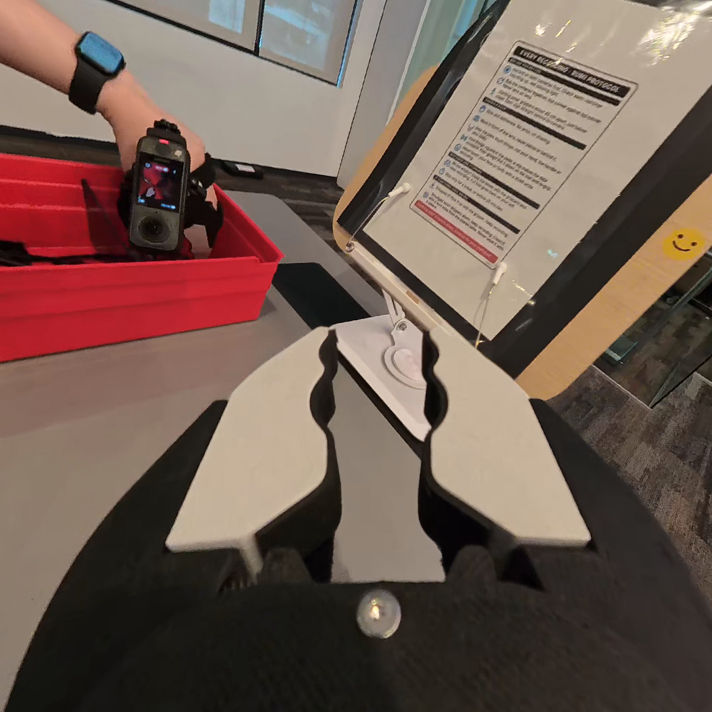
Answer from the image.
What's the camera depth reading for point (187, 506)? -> It's roughly 0.071 meters from the lens.
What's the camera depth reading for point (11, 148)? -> It's roughly 2.110 meters from the lens.
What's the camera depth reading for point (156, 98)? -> It's roughly 2.444 meters from the lens.
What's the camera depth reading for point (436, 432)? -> It's roughly 0.083 meters from the lens.
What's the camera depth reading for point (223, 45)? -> It's roughly 2.461 meters from the lens.
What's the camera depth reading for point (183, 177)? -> It's roughly 0.380 meters from the lens.
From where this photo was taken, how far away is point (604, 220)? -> The depth is 0.291 meters.
